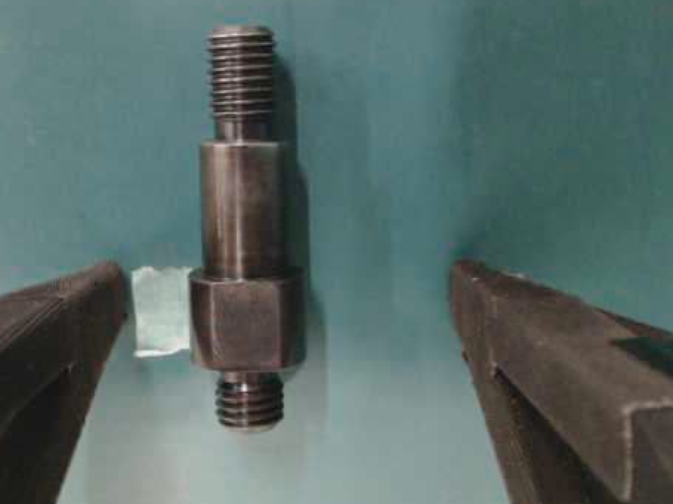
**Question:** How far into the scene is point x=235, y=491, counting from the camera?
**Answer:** Around 178 mm

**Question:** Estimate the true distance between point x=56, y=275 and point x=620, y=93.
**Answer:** Around 102 mm

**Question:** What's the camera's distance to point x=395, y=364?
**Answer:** Around 175 mm

